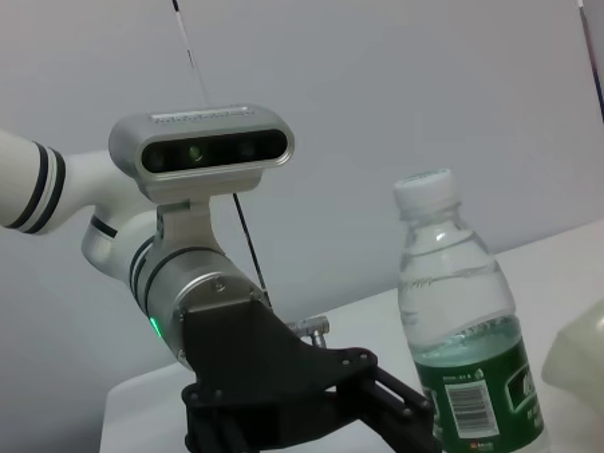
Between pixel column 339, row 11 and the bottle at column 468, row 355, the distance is 51.4 cm.
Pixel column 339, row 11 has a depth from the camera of 84.6 cm.
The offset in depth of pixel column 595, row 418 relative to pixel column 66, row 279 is -31.8 cm.
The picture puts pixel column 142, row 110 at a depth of 83.7 cm.
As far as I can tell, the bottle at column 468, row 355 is 42.2 cm from the camera.
